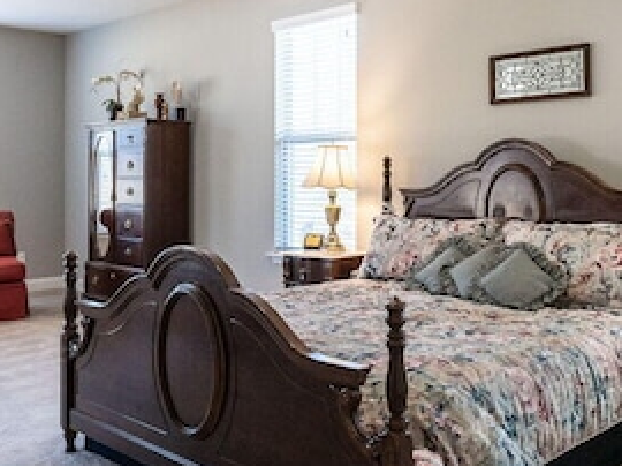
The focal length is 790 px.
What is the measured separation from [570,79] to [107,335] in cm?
273

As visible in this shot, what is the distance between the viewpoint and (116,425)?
3.43 meters

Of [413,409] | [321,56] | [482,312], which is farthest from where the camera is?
[321,56]

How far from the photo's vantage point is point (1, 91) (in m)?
8.15

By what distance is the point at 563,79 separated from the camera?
4.24 m

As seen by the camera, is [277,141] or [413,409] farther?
[277,141]

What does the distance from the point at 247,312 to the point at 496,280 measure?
142 cm

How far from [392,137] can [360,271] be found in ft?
3.57

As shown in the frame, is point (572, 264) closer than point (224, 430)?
No

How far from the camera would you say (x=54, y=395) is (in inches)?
184

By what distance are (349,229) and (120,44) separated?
138 inches

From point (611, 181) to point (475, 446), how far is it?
2.29m

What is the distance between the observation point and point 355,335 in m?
2.98

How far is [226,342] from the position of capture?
2.80 metres

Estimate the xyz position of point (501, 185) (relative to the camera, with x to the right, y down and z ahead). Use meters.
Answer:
(1.10, -0.27, 4.42)

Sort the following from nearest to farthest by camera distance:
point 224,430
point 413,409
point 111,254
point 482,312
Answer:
point 413,409
point 224,430
point 482,312
point 111,254

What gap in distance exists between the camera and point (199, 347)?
2939mm

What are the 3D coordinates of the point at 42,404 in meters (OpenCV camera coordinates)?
(-1.43, 0.91, 4.49)

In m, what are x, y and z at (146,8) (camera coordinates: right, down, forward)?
(-1.48, -2.06, 7.17)

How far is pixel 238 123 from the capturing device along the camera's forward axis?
6432 mm

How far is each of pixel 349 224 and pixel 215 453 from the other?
2.87 meters

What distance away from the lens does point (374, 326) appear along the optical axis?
3128 millimetres

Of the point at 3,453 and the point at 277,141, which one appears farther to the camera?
the point at 277,141
